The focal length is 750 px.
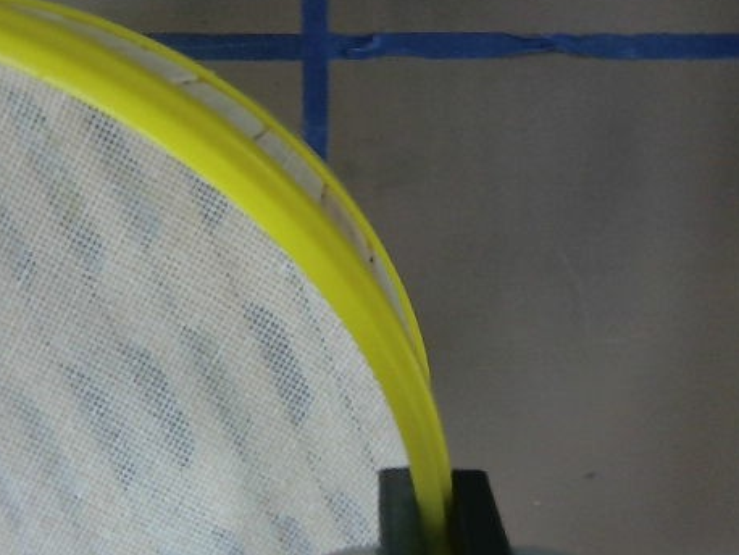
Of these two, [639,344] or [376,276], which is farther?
[639,344]

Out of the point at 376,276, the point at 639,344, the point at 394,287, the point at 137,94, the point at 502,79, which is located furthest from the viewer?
the point at 639,344

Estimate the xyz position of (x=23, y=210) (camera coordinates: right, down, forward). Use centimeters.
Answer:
(-7.1, -1.4, 15.4)

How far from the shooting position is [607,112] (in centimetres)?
29.4

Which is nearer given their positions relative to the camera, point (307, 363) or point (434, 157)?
point (307, 363)

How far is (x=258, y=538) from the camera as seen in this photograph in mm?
177

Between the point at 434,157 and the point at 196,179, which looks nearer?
the point at 196,179

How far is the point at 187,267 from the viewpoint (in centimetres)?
15.6

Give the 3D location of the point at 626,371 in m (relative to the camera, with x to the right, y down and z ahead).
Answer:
(0.112, 0.041, 0.327)

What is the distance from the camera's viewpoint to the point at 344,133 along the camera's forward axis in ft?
0.96

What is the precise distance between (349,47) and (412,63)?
0.98 inches

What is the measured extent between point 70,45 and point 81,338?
7.2 centimetres

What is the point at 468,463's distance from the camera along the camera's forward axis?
337 mm

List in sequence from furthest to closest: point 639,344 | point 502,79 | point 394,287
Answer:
1. point 639,344
2. point 502,79
3. point 394,287

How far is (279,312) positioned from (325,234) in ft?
0.12

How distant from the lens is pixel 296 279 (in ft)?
0.50

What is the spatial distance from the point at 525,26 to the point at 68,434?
0.21m

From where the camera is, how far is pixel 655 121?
0.30m

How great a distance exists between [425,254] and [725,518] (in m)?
0.19

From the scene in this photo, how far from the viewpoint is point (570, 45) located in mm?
286

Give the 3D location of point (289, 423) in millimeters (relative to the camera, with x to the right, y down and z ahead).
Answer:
(-18, 32, 167)

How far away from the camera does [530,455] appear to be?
13.27 inches

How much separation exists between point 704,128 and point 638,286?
6.9 centimetres
